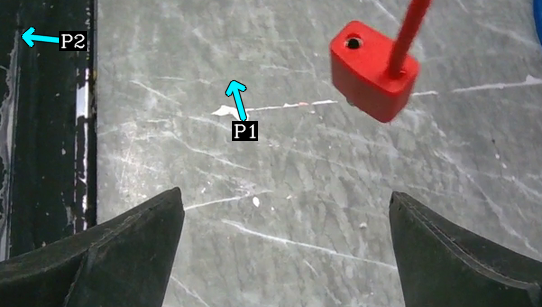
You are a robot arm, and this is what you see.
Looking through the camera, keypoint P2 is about 15 inches away.
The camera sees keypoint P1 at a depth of 15 inches.
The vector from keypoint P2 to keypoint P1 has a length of 8 inches.
